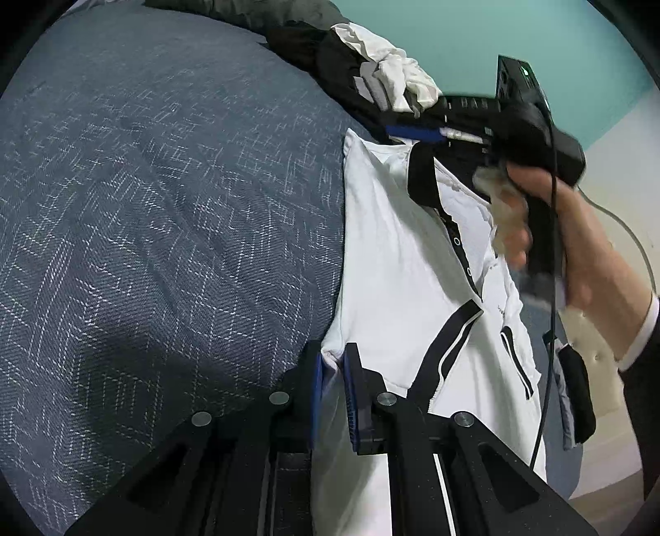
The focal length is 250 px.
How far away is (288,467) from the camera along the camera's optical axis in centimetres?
9.2

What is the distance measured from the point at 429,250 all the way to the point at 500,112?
0.162m

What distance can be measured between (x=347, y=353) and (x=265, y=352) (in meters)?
0.039

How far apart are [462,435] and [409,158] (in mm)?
325

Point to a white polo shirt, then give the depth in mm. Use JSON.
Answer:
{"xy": [396, 263], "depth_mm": 197}

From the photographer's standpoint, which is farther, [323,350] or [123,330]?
[323,350]

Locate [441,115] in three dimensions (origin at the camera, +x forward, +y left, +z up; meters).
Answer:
(0.144, -0.082, 0.121)

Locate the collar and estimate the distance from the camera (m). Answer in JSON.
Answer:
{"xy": [421, 177], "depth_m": 0.290}

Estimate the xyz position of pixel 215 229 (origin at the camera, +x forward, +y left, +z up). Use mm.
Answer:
(115, 55, 25)

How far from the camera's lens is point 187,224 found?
106 millimetres

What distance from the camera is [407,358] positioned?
16.2 cm

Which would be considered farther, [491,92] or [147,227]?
[491,92]

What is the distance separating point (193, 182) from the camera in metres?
0.117

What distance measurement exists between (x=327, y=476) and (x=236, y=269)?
11.0 cm

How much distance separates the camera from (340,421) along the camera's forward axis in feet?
0.374

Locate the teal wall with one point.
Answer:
(453, 33)

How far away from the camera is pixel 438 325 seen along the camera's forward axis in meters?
0.201

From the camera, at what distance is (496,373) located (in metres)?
0.247

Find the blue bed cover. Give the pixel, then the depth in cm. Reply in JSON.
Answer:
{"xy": [165, 206], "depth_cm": 10.1}

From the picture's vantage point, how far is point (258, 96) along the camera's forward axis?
0.202m

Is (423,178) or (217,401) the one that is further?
(423,178)
